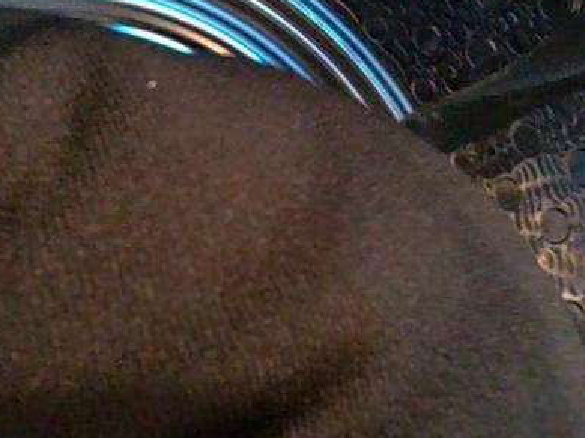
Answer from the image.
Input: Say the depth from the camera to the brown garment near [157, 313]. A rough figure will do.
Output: 6 centimeters.
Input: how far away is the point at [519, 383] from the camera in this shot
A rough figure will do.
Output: 7 centimeters.
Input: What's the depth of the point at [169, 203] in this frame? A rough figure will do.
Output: 6 centimeters.
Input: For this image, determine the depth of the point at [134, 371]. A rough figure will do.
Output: 6 centimeters.
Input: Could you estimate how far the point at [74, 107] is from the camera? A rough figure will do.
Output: 6 centimeters.
